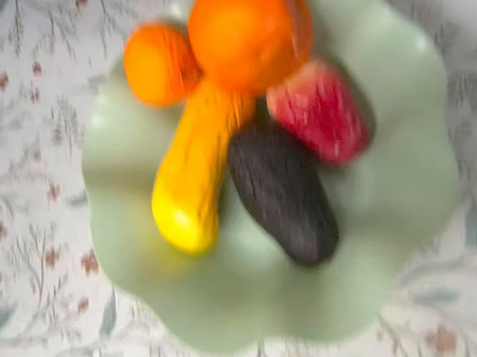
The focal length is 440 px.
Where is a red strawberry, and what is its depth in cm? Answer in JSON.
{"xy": [315, 108], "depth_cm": 27.7}
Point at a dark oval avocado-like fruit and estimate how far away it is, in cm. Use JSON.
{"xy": [272, 163], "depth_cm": 26.4}
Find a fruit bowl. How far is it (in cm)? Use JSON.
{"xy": [232, 297], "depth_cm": 27.3}
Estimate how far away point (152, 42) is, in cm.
28.0
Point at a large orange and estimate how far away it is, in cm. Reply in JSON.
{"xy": [249, 29], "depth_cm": 24.5}
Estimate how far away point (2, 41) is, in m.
0.438
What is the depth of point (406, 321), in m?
0.265
